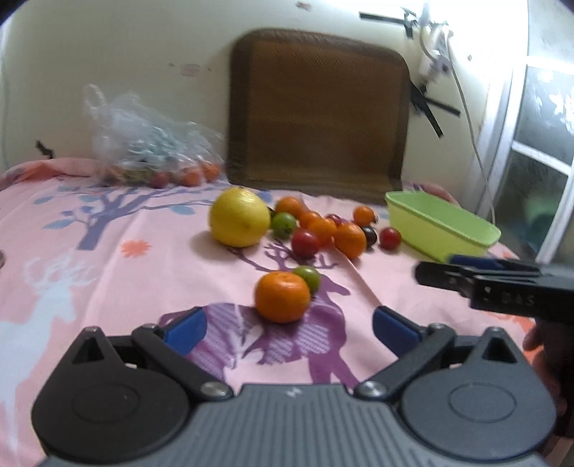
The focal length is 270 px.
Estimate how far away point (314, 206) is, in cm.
39.3
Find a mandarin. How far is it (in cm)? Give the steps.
Pixel: (282, 296)
Edge pixels: (254, 297), (311, 297)
Size in pixels = 311 - 254 = 57 px
Actual size ≈ 4.0 cm
Distance = focal length × actual size / size in pixels = 270 × 4.0 / 57 = 18.9 cm
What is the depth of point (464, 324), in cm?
21.6
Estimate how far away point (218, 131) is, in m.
0.467
